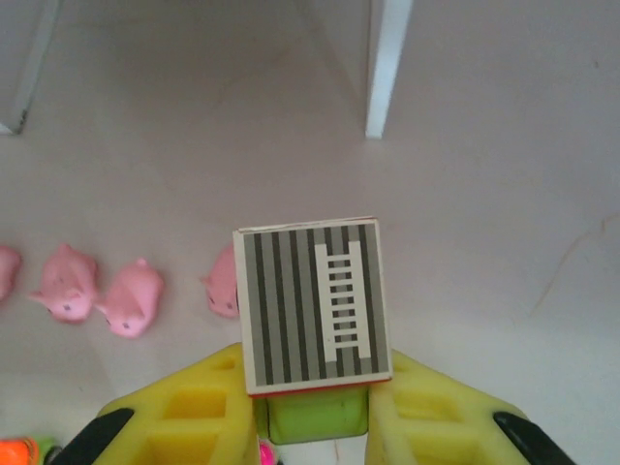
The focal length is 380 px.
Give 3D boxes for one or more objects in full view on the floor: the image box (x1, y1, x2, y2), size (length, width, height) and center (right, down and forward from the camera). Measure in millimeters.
- pink pig toy: [95, 259, 165, 338], [45, 30, 26], [-109, 43, 243] mm
- pink pig toy: [29, 244, 98, 323], [44, 32, 27], [-154, 35, 247] mm

